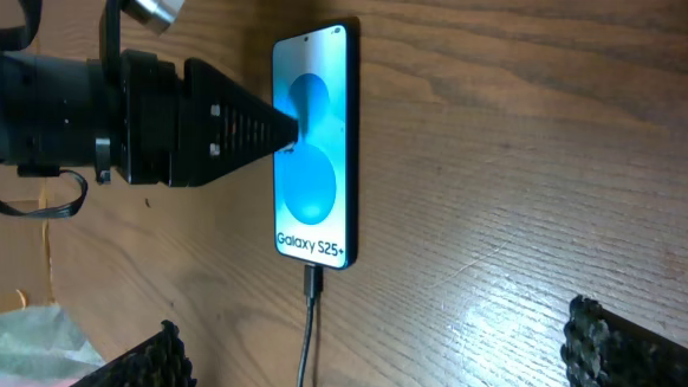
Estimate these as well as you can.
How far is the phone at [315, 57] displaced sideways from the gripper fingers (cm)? left 3.3cm
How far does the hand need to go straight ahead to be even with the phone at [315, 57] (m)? 0.199m
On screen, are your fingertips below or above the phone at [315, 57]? below
